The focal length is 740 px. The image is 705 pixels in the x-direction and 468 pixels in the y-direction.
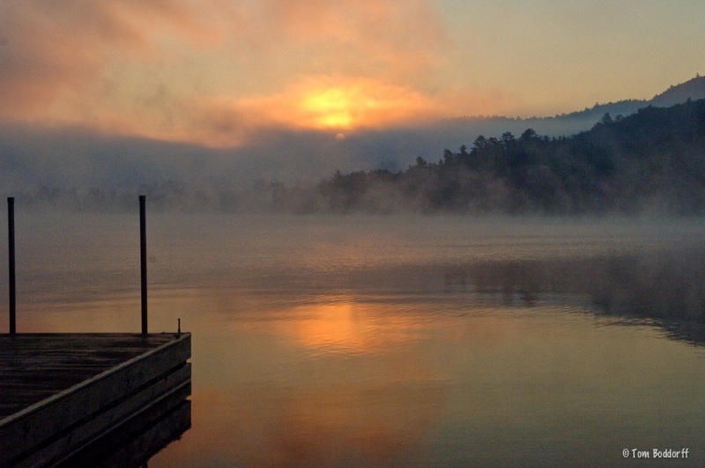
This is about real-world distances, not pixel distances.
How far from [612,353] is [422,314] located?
833 centimetres

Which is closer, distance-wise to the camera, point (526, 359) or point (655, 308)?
point (526, 359)

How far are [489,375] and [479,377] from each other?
0.98 ft

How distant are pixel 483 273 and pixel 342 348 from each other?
22485 mm

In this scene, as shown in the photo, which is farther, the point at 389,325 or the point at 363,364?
the point at 389,325

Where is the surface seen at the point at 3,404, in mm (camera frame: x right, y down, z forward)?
(-4335, 2126, 9211)

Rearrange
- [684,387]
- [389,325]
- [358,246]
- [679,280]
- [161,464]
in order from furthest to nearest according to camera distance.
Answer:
[358,246]
[679,280]
[389,325]
[684,387]
[161,464]

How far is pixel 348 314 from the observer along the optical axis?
25.8 metres

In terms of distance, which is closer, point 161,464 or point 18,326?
point 161,464

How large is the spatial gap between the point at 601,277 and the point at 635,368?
21773 mm

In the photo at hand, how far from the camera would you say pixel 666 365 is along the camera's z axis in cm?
1686

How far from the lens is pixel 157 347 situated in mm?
12938

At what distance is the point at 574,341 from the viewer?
65.4 feet

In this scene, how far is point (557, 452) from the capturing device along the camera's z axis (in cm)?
1134

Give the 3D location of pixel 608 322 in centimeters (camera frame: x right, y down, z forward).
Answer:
(803, 276, 2323)

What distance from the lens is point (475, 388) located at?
15.2 metres

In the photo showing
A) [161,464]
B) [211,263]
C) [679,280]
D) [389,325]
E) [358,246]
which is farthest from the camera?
[358,246]

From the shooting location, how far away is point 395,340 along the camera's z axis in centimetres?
2030

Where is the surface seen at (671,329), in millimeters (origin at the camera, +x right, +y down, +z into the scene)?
(9315, 2775, 21594)

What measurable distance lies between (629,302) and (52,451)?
76.2ft

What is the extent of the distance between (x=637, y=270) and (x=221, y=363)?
30205mm

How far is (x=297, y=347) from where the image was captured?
765 inches

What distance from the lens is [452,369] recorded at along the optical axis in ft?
55.6
